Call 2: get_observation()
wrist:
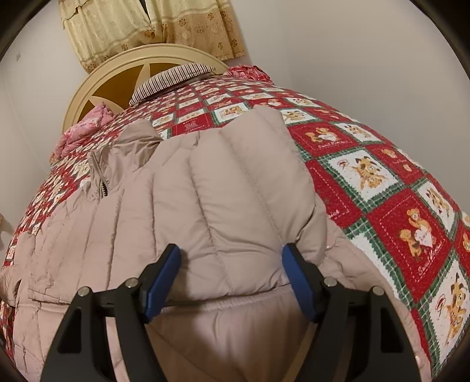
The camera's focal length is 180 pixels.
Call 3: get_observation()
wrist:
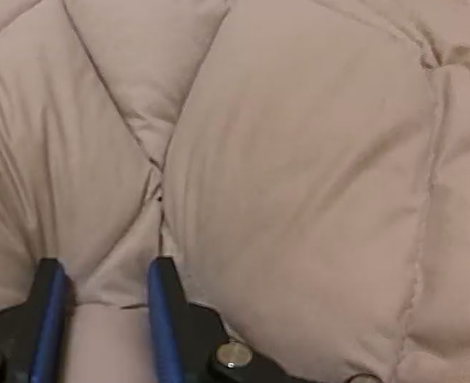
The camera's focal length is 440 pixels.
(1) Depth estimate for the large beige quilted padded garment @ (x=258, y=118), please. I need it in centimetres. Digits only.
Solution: 12.7
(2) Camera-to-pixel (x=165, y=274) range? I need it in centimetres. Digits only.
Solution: 10.4
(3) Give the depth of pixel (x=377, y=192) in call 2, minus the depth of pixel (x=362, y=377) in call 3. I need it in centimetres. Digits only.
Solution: 6.1
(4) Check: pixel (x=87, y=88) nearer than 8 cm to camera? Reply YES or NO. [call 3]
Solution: NO
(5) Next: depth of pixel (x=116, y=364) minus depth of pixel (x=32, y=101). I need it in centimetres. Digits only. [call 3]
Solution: -3.6
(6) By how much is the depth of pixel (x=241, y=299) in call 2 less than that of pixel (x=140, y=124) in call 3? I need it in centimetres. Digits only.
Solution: 3.5
